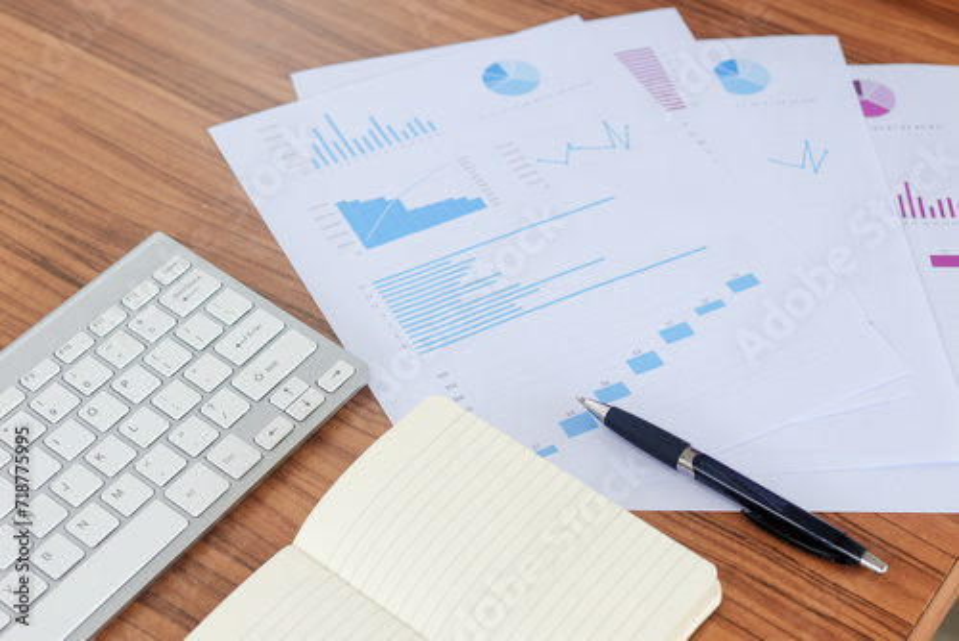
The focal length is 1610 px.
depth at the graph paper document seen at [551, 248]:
28.6 in
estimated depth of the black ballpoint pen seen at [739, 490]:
24.5 in
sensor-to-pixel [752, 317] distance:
27.5 in
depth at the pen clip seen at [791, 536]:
24.2 in
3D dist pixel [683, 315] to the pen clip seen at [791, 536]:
4.8 in
